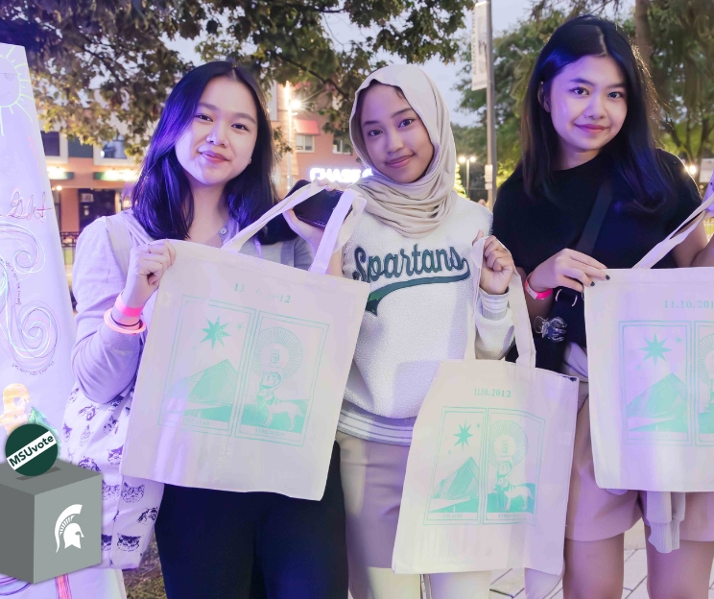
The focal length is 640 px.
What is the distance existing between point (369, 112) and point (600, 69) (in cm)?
60

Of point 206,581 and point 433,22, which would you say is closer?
point 206,581

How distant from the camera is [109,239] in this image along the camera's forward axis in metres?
1.61

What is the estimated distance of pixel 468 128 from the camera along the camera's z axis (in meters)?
5.36

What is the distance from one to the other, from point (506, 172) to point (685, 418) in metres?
2.89

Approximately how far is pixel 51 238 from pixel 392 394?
1213 millimetres

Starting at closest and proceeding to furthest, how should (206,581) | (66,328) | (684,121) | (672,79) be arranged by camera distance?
1. (206,581)
2. (66,328)
3. (672,79)
4. (684,121)

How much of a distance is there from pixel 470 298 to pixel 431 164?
0.37 metres

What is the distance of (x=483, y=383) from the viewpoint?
1.66 m

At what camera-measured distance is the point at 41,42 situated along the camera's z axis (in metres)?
2.44

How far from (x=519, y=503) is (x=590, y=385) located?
38cm

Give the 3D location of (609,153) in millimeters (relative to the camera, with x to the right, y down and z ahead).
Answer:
(698, -404, 1727)

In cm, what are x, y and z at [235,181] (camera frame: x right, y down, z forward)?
(-33, -32, 176)

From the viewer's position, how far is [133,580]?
2.87 meters

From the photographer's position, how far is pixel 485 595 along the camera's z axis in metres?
1.75

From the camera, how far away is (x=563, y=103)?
5.44 feet

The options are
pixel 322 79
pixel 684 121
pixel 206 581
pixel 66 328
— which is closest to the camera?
pixel 206 581

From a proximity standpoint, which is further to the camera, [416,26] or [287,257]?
[416,26]

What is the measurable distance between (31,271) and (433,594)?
155 centimetres

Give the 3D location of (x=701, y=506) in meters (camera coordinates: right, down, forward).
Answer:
(0.90, 0.54, 1.62)

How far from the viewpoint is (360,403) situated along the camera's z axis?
1.69 metres

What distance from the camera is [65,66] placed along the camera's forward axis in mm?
2529

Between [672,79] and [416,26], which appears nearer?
[416,26]
